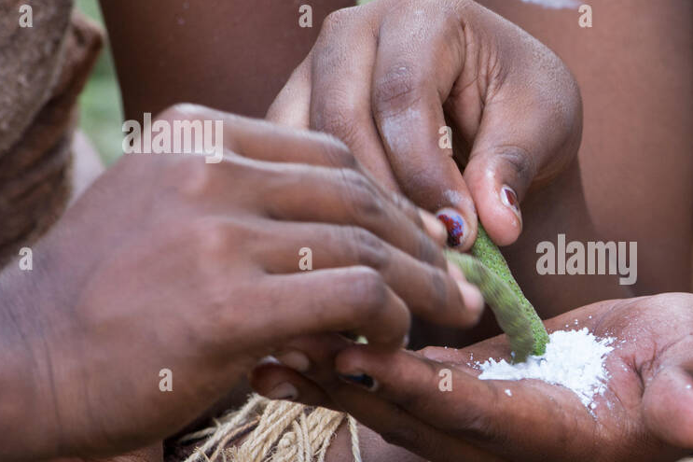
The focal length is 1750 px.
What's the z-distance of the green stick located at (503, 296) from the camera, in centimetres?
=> 60.8 cm
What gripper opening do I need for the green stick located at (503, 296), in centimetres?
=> 1.3 cm
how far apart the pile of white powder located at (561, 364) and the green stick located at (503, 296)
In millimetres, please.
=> 38 mm
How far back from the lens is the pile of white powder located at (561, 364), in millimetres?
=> 629 mm
